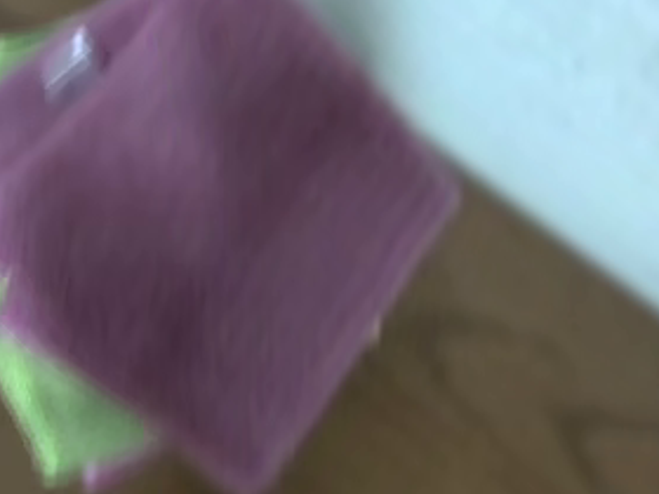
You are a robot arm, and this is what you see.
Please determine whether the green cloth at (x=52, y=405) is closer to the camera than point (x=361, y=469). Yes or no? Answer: yes
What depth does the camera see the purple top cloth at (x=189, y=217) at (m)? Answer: Maybe 0.250 m.
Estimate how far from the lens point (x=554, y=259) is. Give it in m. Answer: Close to 0.489 m.
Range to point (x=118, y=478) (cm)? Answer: It's 32.9 cm away.
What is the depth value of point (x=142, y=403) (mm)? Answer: Roughly 238 mm from the viewpoint.
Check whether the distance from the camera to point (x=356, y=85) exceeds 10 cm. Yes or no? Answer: yes
